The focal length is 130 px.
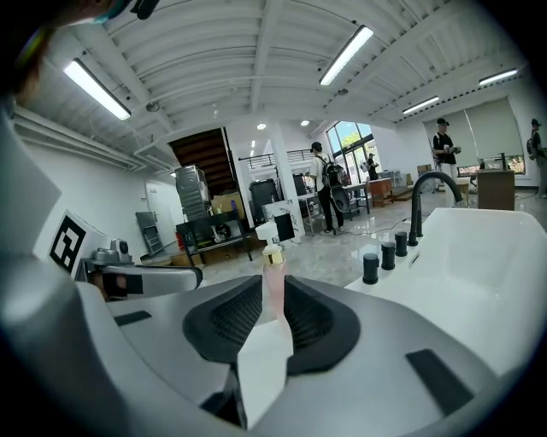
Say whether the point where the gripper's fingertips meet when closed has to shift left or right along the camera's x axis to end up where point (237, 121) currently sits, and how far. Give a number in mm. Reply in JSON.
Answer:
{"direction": "left", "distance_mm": 715}

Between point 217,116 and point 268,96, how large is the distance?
1.062 metres

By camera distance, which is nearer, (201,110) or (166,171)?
(201,110)

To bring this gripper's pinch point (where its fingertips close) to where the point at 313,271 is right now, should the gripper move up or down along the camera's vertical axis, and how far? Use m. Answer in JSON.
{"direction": "down", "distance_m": 0.581}

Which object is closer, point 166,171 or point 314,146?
point 314,146

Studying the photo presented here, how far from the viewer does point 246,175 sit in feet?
10.065

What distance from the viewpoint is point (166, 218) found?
11.554ft

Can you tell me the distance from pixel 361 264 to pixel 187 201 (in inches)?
117.05

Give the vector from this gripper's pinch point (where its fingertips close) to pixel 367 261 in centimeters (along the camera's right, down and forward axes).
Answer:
(26.6, 8.0, 19.0)

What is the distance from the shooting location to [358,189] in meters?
2.663

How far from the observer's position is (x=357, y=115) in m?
2.820

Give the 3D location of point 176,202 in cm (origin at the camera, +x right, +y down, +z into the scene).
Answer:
(-385.3, -41.4, 442.2)

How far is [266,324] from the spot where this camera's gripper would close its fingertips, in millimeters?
296

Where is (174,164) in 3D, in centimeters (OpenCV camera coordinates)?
(-305.4, -151.2, 328.6)

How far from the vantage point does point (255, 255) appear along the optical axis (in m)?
2.096

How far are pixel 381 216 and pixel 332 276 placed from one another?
2.155 metres

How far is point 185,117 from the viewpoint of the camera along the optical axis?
184.4cm

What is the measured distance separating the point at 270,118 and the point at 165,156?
9.792ft

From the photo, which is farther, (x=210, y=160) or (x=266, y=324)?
(x=210, y=160)

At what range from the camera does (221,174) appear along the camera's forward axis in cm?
362.9

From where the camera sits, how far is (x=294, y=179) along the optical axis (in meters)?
2.733

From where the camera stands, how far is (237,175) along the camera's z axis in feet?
8.348

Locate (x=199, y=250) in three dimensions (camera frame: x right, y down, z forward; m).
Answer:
(-1.207, 0.611, 1.897)

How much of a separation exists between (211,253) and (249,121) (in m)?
2.690

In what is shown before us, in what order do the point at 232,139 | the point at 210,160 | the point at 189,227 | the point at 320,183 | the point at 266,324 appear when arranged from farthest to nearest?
the point at 210,160
the point at 232,139
the point at 320,183
the point at 189,227
the point at 266,324

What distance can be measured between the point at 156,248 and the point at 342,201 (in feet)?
13.577

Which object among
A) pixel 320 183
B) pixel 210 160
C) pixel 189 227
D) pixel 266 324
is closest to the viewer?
pixel 266 324
